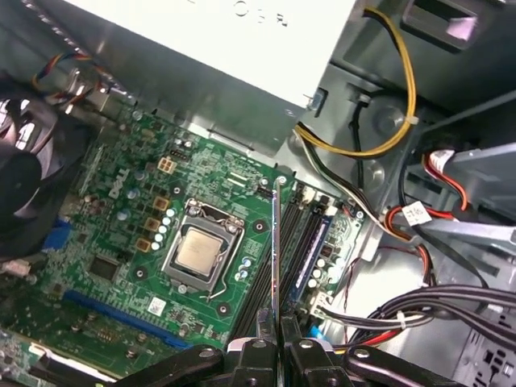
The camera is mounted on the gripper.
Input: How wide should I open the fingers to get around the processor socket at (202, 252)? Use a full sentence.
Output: The width of the processor socket at (202, 252) is 4.9 centimetres.
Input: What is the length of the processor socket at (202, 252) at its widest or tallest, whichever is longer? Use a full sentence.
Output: Lengthwise, the processor socket at (202, 252) comes in at around 7.1 centimetres.
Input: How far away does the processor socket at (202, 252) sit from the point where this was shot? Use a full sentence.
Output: Along the camera's viewing axis, the processor socket at (202, 252) is 26.1 centimetres out.
